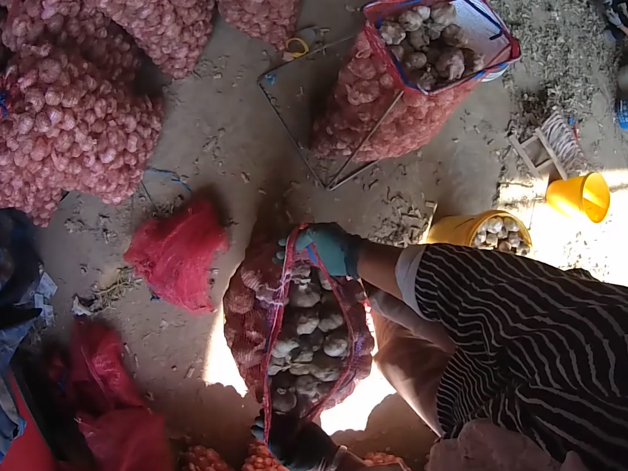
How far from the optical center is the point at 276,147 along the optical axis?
116.1 centimetres

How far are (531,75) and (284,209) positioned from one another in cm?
130.0

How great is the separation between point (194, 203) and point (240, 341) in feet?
2.017

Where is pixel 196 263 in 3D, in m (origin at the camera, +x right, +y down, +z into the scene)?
(-0.361, 0.085, 1.004)

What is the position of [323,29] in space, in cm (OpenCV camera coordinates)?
(0.4, -76.8, 112.5)

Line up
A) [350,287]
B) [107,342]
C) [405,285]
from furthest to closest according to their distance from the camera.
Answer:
1. [107,342]
2. [350,287]
3. [405,285]

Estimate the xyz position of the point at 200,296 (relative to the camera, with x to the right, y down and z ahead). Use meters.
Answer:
(-0.387, 0.201, 1.100)

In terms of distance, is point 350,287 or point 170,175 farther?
point 170,175

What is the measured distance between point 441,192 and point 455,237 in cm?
30.0

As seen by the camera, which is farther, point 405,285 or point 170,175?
point 170,175

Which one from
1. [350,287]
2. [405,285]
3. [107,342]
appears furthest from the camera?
[107,342]

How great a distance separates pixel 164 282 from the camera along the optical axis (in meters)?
1.035

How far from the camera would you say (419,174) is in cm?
124.5

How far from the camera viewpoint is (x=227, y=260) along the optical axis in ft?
3.805

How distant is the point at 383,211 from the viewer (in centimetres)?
124.4

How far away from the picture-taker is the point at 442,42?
0.682m

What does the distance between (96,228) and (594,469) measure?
1361mm

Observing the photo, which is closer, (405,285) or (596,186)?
(405,285)

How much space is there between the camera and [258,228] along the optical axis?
1120 mm

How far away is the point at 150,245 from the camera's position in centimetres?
105.2

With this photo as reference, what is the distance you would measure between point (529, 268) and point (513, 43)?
0.556 m

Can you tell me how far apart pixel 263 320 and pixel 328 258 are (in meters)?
0.152

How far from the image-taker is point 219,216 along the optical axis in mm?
1139
